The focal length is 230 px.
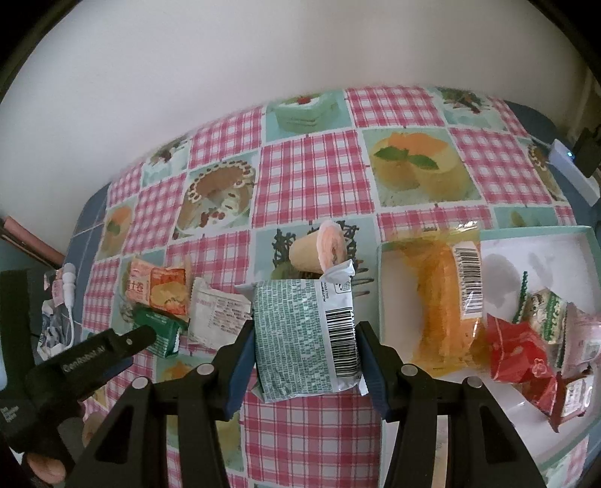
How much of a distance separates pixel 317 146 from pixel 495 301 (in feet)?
0.816

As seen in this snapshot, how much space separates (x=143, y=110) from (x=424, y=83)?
0.501 metres

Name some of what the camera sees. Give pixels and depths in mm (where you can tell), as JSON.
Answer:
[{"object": "white tray", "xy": [541, 248]}, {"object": "pale green snack packet", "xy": [306, 338], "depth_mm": 100}]

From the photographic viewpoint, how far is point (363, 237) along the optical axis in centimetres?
19.9

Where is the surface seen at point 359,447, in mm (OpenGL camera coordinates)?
(43, -143, -135)

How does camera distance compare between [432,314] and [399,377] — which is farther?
[432,314]

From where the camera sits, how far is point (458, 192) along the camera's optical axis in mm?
189

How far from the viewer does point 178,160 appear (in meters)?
0.306

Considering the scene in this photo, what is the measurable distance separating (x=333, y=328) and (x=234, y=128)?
31.7 cm

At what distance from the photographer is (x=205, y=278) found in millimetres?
226

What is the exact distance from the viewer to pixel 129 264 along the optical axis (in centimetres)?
27.3

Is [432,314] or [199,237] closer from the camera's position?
[432,314]

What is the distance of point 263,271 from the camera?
0.692 ft

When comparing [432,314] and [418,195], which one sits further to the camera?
[418,195]

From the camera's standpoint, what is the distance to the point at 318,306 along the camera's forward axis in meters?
0.104

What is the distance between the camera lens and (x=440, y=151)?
0.210 metres

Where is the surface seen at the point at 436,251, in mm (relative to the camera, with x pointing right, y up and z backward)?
(85, 9, -131)

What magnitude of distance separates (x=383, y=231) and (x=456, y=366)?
0.128 metres
